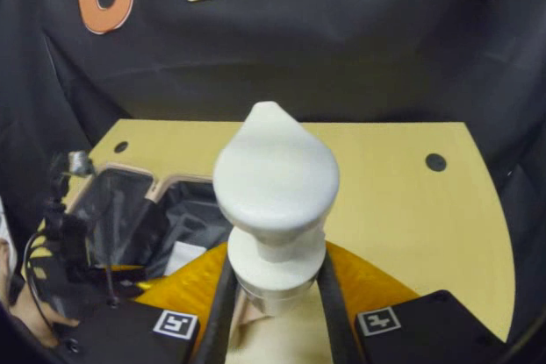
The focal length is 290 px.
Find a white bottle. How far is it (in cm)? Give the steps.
Location: (276, 176)
Opposite edges: (217, 197), (324, 219)
Apparent size = sqrt((324 - 217)^2 + (219 - 197)^2) = 109 px
Actual size ≈ 3.0 cm
Depth = focal length * actual size / apparent size = 290 * 3.0 / 109 = 8.0 cm
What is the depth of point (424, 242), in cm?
39.8
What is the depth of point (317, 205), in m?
0.072
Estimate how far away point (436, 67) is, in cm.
55.0
